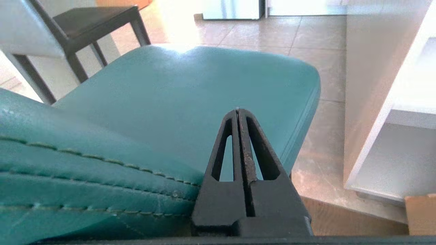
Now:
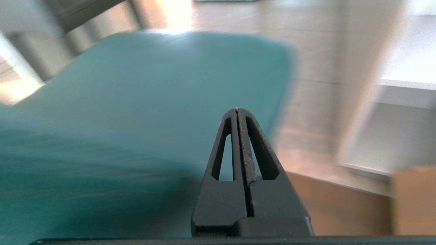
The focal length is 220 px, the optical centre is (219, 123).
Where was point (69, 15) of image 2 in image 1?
[76, 36]
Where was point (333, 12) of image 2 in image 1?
[335, 31]
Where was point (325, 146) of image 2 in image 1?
[331, 167]
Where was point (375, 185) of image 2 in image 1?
[386, 210]
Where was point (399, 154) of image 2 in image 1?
[409, 178]
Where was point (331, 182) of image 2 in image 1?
[339, 206]
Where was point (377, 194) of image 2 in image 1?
[388, 219]
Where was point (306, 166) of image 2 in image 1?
[312, 188]
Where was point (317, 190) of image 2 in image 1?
[324, 214]
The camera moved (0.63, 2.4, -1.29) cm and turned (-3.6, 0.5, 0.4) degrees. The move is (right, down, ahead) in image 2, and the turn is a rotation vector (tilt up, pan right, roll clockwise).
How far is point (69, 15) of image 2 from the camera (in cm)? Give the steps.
In image 1: (76, 36)
Lens distortion: small
With the camera's turn undone = (76, 36) rotated by (3.6, -0.5, -0.4) degrees = (69, 20)
Disparity in y = 20 - 15 = 5 px, too small to triangulate
Depth: about 71.4 cm
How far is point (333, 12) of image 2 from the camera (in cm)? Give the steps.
In image 1: (335, 31)
Lens distortion: small
With the camera's turn undone = (335, 31) rotated by (3.6, -0.5, -0.4) degrees = (335, 14)
Disparity in x = 335 - 333 = 2 px, too small to triangulate
Depth: about 174.7 cm
